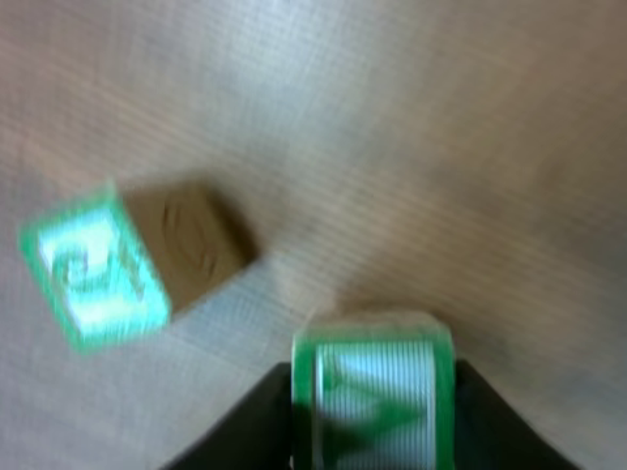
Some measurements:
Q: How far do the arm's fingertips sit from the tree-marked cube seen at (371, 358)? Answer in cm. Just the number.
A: 1.9
